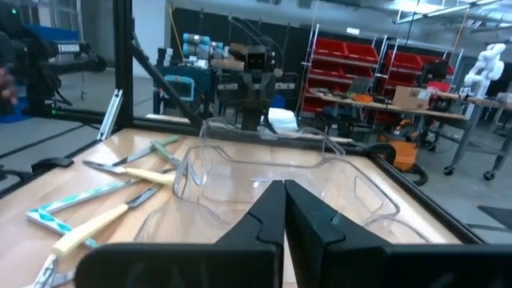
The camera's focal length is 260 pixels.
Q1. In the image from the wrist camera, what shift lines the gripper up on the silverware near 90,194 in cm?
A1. left 26.9 / down 15.5

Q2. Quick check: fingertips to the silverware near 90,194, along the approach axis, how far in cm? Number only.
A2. 24.8

